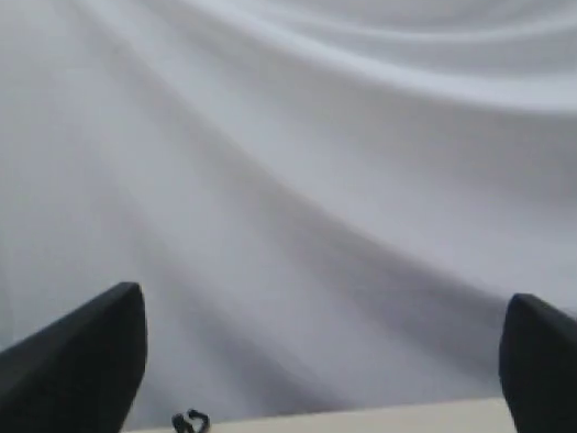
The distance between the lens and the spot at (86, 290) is 1.09 metres.
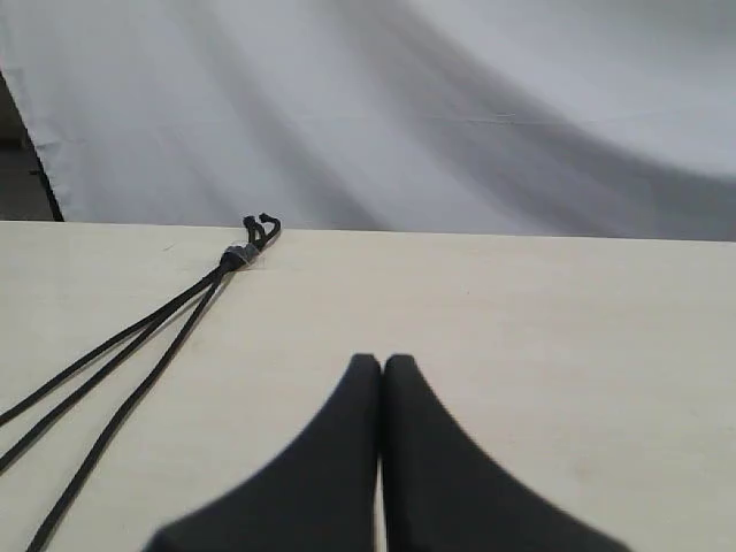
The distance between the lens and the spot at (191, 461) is 0.38 metres.
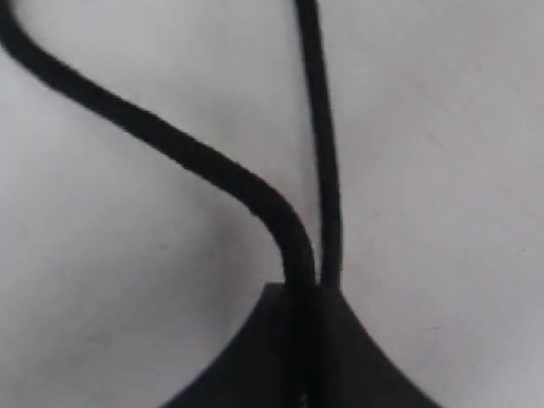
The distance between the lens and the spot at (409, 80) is 0.18 metres.
